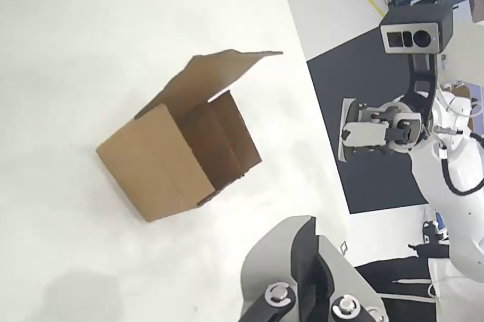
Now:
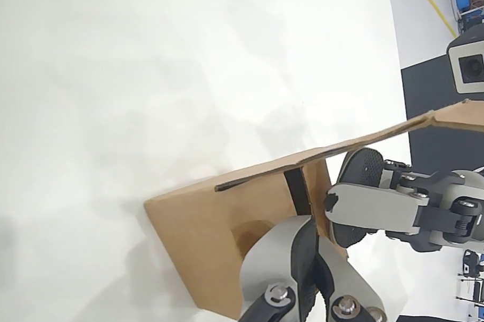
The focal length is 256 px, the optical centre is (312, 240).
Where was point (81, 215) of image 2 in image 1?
[46, 154]
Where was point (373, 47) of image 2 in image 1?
[270, 33]
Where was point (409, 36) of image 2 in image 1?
[340, 22]
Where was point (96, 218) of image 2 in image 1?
[56, 156]
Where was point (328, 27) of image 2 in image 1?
[222, 21]
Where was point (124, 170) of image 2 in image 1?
[71, 127]
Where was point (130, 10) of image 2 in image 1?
[63, 25]
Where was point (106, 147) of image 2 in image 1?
[57, 112]
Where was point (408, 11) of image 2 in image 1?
out of view
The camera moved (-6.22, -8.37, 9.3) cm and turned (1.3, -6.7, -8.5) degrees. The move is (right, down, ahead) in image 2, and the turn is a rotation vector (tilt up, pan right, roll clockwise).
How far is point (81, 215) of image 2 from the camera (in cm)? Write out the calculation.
In image 1: (46, 154)
Lens distortion: too large to triangulate
Depth ≈ 12.8 cm
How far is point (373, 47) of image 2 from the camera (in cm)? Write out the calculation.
In image 1: (270, 33)
Lens distortion: too large to triangulate
Depth ≈ 38.9 cm
